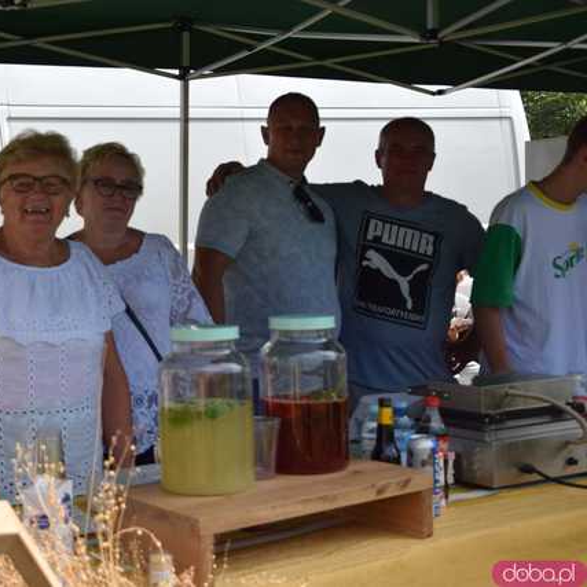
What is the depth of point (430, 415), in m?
2.371
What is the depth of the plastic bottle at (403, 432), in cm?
227.3
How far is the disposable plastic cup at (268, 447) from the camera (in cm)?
199.7
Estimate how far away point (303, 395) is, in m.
2.023
